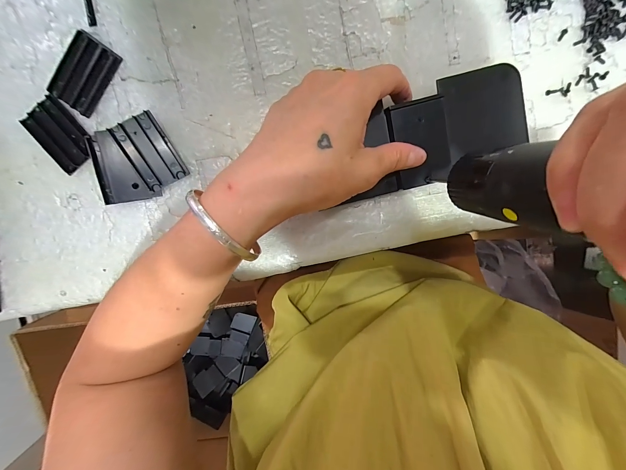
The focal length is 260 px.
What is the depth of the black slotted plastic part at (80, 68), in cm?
20.5
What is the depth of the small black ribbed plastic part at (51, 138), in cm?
21.2
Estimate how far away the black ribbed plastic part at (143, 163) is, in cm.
21.3
